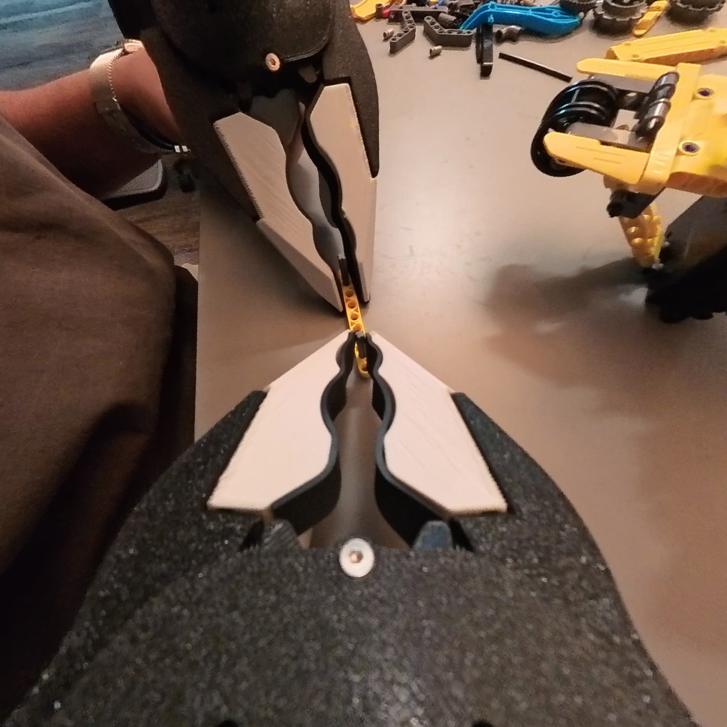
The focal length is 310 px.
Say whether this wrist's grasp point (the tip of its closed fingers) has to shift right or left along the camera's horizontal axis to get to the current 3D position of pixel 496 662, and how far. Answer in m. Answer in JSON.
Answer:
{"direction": "right", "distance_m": 0.018}

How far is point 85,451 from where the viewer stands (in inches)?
5.54

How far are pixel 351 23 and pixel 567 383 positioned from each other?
201 mm

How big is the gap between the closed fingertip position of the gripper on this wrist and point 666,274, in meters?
0.166

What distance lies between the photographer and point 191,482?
68 millimetres

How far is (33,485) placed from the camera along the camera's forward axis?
12.1 centimetres

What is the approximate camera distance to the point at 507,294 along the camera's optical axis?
0.598 ft

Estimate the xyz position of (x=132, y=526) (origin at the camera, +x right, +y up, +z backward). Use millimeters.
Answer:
(-46, -32, -60)

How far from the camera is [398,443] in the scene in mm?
78

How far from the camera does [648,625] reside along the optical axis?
124mm

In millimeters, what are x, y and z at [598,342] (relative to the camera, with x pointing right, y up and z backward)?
(129, 11, -167)

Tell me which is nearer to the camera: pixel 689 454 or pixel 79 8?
pixel 689 454

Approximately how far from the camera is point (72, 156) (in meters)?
0.242

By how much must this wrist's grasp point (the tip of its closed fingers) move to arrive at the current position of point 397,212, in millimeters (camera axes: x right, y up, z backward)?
(23, 90, -58)

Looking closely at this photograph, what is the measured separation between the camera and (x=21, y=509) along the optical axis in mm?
118

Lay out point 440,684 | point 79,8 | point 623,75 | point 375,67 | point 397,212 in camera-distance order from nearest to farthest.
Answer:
point 440,684
point 623,75
point 397,212
point 375,67
point 79,8

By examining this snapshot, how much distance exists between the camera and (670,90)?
0.392ft

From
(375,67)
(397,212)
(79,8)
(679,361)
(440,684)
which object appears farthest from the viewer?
(79,8)

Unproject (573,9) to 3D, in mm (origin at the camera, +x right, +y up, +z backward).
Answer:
(177, 299, -258)

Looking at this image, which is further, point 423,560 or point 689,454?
point 689,454

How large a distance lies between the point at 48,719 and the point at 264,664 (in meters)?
0.028

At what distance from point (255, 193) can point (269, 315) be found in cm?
6.9

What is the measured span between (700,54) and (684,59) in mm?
11

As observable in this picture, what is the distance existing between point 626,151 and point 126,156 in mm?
327

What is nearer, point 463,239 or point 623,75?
point 623,75

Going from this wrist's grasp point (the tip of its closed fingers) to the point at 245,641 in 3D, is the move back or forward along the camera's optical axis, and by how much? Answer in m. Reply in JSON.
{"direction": "back", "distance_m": 0.110}

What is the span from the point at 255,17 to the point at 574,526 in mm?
202
